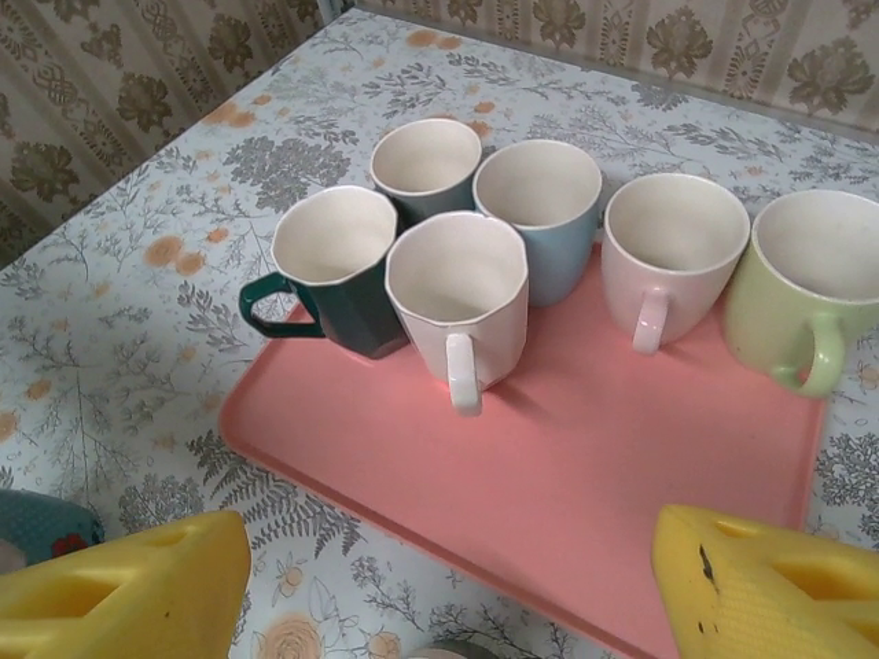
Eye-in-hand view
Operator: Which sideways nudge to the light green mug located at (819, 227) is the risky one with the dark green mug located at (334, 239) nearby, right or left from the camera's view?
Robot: Left
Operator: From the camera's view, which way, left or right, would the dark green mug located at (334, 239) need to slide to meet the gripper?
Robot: Right
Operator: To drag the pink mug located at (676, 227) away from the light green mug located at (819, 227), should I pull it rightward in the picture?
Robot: No
